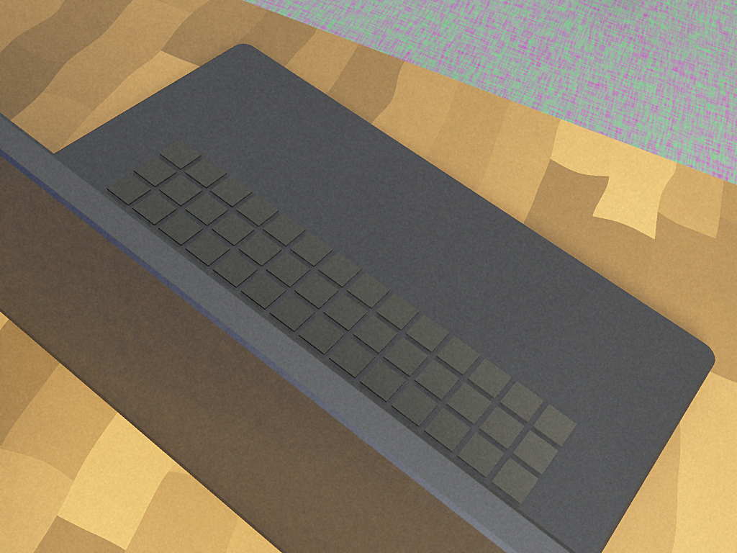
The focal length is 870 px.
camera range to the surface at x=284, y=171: 487 mm
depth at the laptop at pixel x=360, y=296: 441 mm
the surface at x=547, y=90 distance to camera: 1687 mm
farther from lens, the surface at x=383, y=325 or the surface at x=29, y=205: The surface at x=383, y=325
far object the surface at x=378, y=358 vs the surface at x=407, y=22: The surface at x=407, y=22
